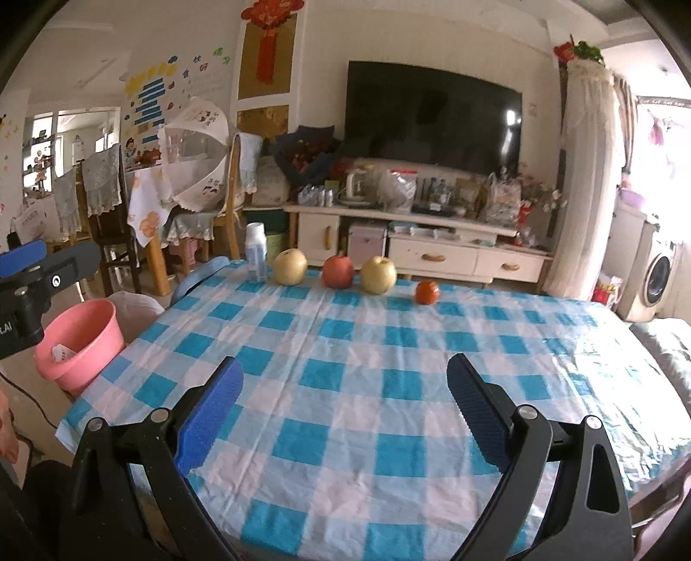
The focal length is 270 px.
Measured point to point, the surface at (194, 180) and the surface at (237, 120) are 0.64 m apart.
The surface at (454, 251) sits 1.50 m from the camera.
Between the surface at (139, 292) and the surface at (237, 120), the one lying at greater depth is the surface at (237, 120).
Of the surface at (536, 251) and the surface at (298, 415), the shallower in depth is the surface at (298, 415).
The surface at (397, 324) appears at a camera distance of 0.48 m.
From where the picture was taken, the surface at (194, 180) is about 1.30 m away.
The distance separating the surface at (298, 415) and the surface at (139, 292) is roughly 1.56 m.
